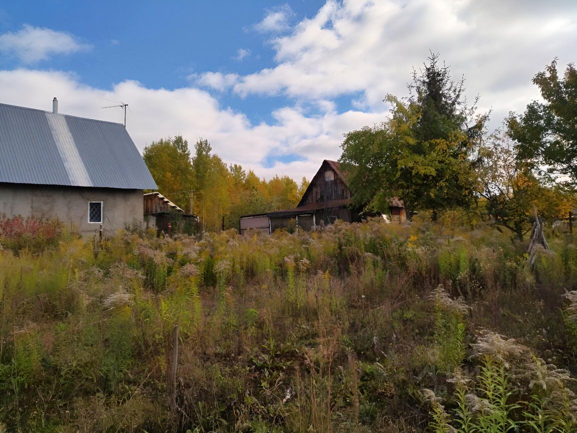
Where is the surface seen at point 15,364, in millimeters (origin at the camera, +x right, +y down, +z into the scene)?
(-2407, 1308, 3359)

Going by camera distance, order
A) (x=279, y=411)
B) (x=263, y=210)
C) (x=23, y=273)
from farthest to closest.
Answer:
1. (x=263, y=210)
2. (x=23, y=273)
3. (x=279, y=411)

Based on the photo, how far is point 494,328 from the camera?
4.29 metres

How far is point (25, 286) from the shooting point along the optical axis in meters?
5.34

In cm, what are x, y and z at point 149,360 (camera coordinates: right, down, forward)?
(-137, 142, 374)

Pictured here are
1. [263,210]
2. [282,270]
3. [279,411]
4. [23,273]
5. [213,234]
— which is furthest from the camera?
[263,210]

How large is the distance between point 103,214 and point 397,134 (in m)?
17.8

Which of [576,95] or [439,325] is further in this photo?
[576,95]

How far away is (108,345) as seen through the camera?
385 centimetres

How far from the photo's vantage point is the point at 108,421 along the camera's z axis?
2.87 metres

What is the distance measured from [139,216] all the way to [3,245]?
12.7 m

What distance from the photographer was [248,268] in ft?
26.0

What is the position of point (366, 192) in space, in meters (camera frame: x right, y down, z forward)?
(5.02, -1.53, 24.59)

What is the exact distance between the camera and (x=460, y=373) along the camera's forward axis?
2.96 m

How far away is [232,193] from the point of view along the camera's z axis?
50.8 meters

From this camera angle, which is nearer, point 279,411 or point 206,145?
point 279,411

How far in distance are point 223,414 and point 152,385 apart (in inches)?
32.0

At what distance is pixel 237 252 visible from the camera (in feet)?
26.2

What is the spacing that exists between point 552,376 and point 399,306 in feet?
8.63

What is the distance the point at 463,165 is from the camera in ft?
56.8

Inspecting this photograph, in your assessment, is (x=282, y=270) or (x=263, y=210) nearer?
(x=282, y=270)

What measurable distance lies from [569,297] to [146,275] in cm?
651

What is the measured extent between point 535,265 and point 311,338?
3847mm
